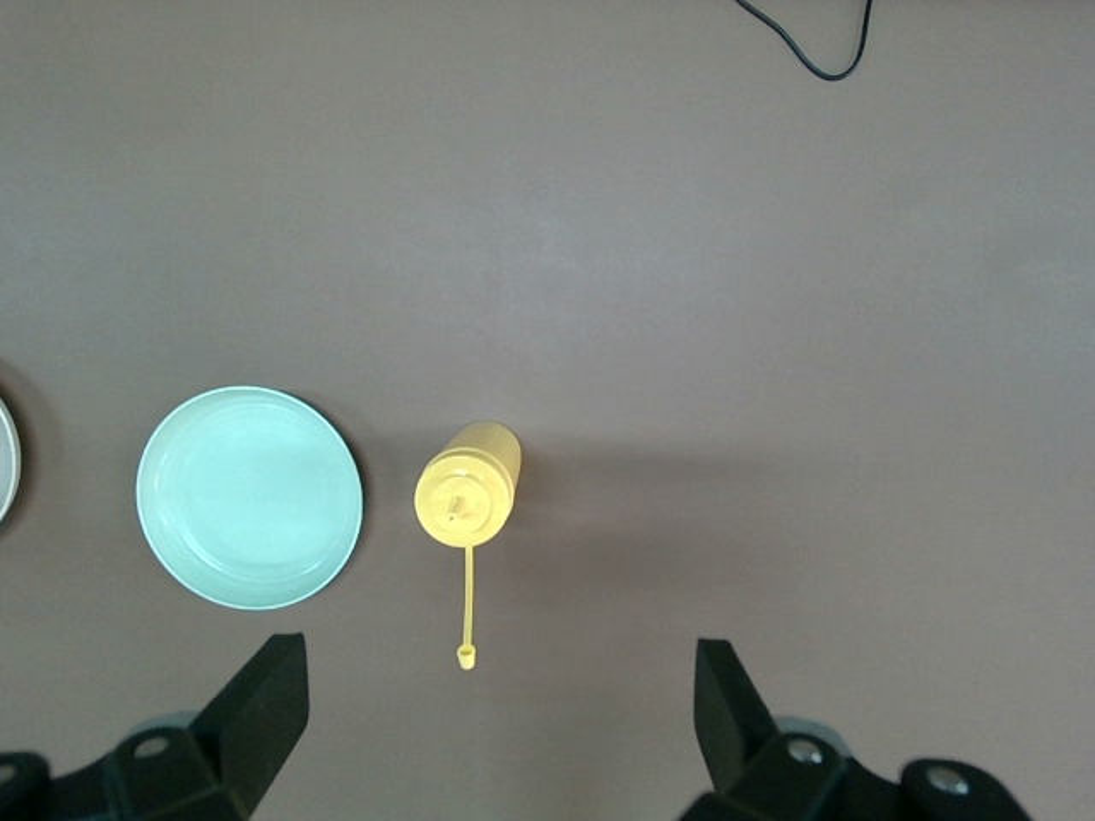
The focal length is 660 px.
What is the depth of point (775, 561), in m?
0.591
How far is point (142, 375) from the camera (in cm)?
58.5
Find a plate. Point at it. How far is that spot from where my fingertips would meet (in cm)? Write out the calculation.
Where the fingertips would meet: pixel (508, 654), depth: about 16.4 cm
Plate: pixel (248, 483), depth: about 58.6 cm
Forward = object depth - fingertip depth = 58.6 - 16.4 = 42.2 cm
Right of the fingertips: about -25.9 cm
Down from the fingertips: about 0.2 cm
Total distance = sqrt(forward^2 + right^2 + down^2) = sqrt(42.2^2 + (-25.9)^2 + 0.2^2) = 49.5 cm
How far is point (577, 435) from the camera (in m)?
0.583
